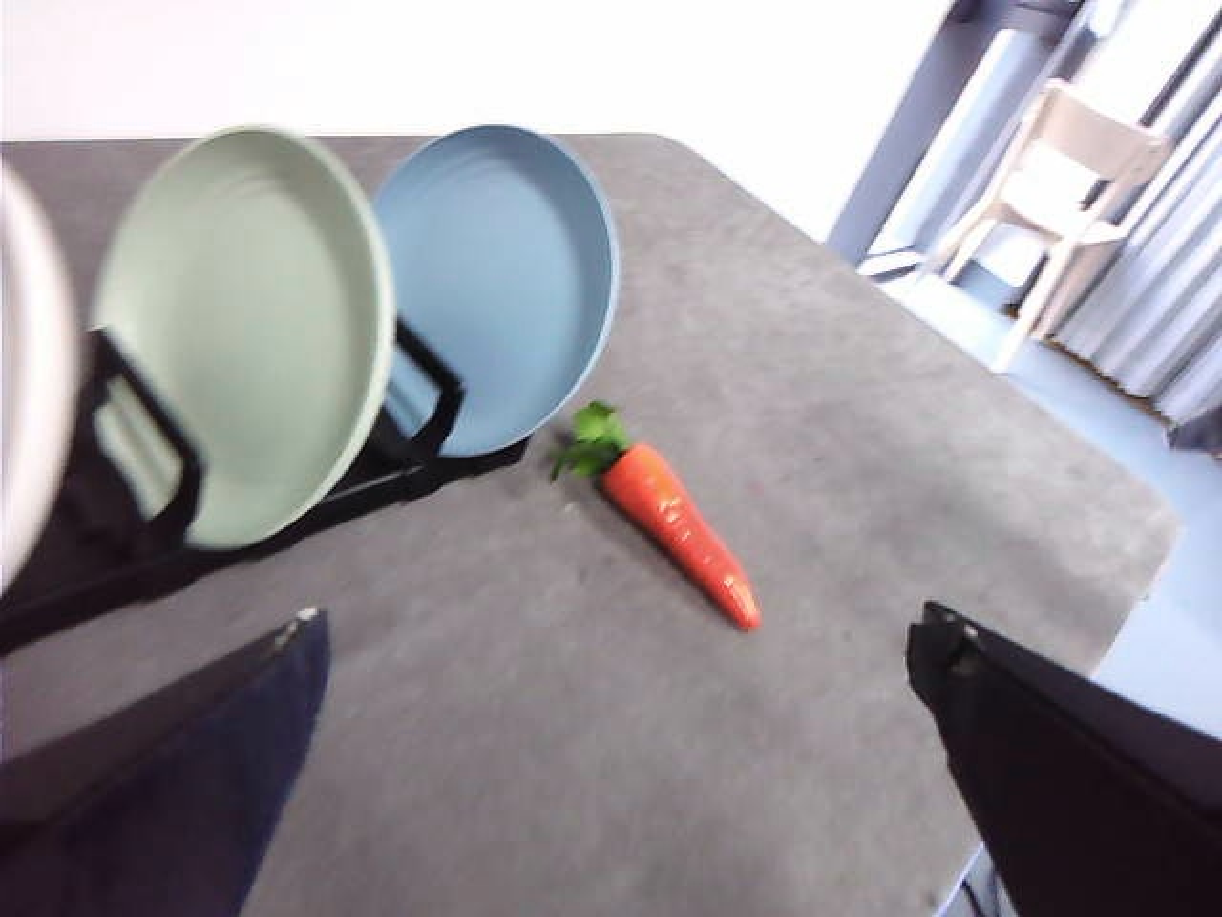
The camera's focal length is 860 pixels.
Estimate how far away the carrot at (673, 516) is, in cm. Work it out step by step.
Physical size ≈ 14.2 cm
Edge pixels: (574, 436), (744, 573)
Size in pixels = √((744 - 574)² + (573 - 436)²) = 218 px
Distance from the camera = focal length × physical size / size in pixels = 860 × 14.2 / 218 = 56.0 cm
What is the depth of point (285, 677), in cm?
11.3
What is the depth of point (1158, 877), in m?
0.083
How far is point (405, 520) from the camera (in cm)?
50.6
